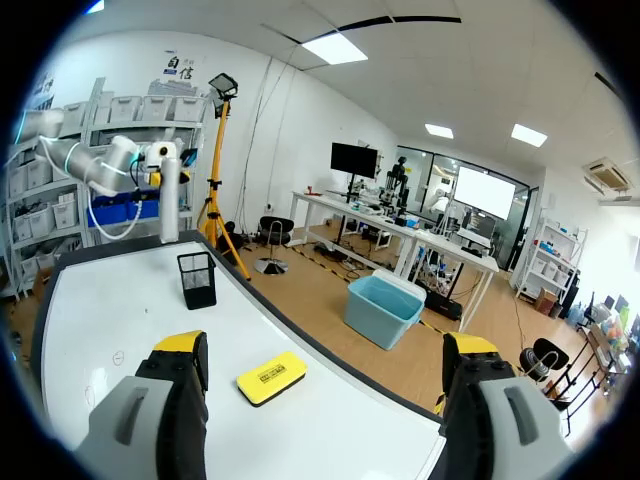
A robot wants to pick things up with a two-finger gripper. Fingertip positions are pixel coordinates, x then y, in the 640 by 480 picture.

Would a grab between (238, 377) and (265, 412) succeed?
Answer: No

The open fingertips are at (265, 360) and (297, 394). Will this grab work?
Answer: Yes

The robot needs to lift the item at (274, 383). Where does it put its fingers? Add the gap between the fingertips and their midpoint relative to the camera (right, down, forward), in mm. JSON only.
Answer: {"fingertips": [[255, 365], [285, 404]], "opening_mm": 85, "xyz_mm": [-86, 214, 264]}

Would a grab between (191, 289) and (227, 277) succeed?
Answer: No

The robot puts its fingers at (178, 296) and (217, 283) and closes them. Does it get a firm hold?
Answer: No

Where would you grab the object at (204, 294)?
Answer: [[178, 279], [215, 270]]

